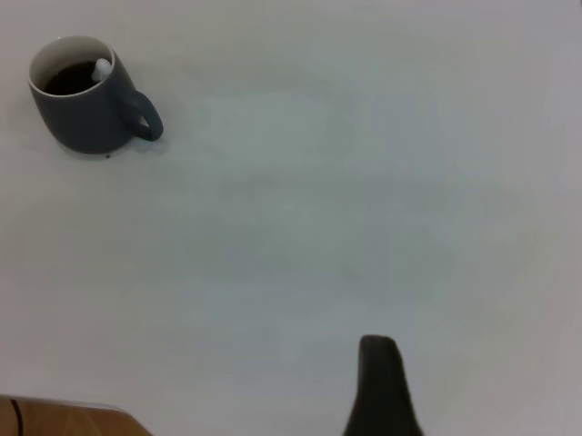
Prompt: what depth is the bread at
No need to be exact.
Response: not found

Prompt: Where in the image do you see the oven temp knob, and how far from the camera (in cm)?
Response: not in frame

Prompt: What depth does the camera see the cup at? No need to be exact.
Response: 52 cm

